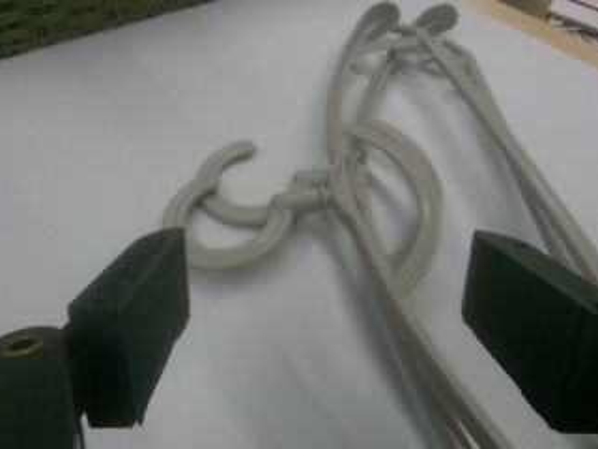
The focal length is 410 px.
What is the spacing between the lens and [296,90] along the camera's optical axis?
29.0cm

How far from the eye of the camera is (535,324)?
0.08 m

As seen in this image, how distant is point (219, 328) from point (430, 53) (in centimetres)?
25.7

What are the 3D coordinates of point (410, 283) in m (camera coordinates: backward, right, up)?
(-0.185, 0.050, -0.027)

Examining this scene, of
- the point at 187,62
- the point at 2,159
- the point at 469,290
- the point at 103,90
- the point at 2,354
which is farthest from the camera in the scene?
the point at 187,62

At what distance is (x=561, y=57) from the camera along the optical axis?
0.35m

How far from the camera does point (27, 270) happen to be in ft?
0.60

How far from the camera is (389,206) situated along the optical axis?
0.742 ft

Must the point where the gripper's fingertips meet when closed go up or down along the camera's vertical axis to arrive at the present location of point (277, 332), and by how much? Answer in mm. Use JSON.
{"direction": "down", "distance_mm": 38}

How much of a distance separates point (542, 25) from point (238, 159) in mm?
385

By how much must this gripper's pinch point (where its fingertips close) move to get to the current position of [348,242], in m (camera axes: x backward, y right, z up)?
(-0.096, 0.019, 0.000)

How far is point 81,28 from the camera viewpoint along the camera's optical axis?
1.022 feet

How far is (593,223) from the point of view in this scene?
230 mm

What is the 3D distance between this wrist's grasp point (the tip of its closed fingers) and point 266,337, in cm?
7.5

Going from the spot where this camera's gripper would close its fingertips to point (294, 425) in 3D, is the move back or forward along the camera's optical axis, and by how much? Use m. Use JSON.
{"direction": "forward", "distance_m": 0.040}

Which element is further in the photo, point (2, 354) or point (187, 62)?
point (187, 62)

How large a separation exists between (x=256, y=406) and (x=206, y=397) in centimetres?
2.0

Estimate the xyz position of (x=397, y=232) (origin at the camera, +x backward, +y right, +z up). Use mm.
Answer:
(-215, 52, -4)

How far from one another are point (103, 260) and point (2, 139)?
118 mm

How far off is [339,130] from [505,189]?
0.342ft

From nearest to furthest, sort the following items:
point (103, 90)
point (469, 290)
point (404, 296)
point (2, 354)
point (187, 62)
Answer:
point (2, 354) < point (469, 290) < point (404, 296) < point (103, 90) < point (187, 62)

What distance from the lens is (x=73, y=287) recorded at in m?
0.18

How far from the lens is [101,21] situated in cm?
31.9

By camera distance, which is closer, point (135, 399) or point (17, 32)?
point (135, 399)

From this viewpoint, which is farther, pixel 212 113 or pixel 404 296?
pixel 212 113

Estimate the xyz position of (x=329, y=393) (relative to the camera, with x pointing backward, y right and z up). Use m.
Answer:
(-0.161, 0.012, -0.067)

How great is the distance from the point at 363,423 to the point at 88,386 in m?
0.12
